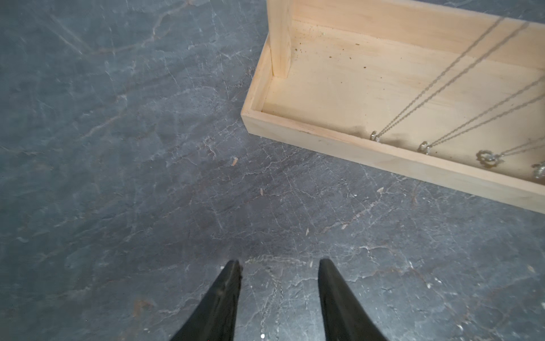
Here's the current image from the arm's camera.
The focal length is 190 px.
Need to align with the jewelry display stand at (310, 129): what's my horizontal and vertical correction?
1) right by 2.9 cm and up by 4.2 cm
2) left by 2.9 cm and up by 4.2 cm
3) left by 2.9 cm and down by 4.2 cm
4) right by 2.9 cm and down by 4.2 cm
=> 1
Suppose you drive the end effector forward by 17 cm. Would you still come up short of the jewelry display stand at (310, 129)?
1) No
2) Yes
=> 1
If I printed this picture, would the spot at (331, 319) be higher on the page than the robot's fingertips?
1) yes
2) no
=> 2
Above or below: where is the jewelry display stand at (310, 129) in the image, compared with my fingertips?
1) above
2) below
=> 1
